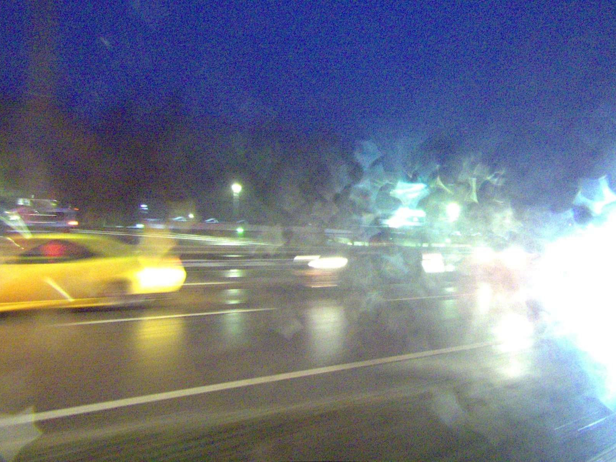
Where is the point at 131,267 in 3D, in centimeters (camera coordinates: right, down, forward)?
(-311, 62, 687)

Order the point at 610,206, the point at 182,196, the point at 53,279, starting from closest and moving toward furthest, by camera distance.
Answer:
the point at 53,279
the point at 182,196
the point at 610,206

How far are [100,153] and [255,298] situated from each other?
20.0 meters

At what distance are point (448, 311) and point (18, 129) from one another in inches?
1961

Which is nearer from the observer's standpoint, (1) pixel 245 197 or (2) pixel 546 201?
(1) pixel 245 197

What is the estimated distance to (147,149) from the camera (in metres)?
25.3

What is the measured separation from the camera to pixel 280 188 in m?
30.9

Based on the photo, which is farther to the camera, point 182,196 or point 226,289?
point 182,196

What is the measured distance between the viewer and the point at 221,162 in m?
29.7

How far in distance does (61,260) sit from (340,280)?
217 inches

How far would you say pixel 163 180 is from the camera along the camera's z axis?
80.0 ft

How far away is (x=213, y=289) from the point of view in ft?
28.9

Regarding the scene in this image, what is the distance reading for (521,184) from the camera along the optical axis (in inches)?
1669

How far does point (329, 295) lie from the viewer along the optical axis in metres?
8.77

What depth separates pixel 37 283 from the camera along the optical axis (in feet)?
20.6

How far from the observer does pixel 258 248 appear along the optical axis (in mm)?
14868

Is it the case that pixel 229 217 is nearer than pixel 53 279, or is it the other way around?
pixel 53 279

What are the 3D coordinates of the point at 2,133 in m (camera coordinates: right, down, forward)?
(-31.20, -9.55, 40.36)

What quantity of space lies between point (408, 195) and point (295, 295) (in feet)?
97.9

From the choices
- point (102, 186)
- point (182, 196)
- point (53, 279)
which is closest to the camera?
point (53, 279)

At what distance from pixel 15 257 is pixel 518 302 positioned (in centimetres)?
704

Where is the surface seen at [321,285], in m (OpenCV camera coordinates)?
(0.33, 1.28, 9.21)

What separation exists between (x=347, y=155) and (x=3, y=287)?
47.4 meters
